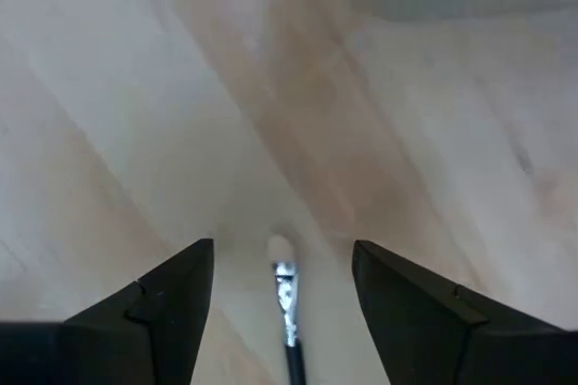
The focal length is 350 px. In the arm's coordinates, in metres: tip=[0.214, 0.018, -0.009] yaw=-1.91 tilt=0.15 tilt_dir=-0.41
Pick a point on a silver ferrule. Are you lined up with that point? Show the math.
Silver ferrule: at (284, 268)
Spot straight below the gripper: (283, 245)
Offset right in the picture ≈ 0.001 m
Offset up in the picture ≈ -0.008 m
Picture right, in the arm's axes = (cos(yaw), sin(yaw)) = (cos(-1.91), sin(-1.91)) = (-0.333, -0.943)
Picture up, in the arm's axes = (-sin(yaw), cos(yaw)) = (0.943, -0.333)
Move = offset right * picture right + offset up * picture up = 0.001 * (-0.333, -0.943) + (-0.008) * (0.943, -0.333) = (-0.008, 0.002) m
Goal = tip + move = (0.214, 0.018) + (-0.008, 0.002) = (0.206, 0.020) m
Distance to move = sqrt((-0.008)^2 + 0.002^2) = 0.008 m
Lined up (within 0.02 m)? 0.008 < 0.02, so yes
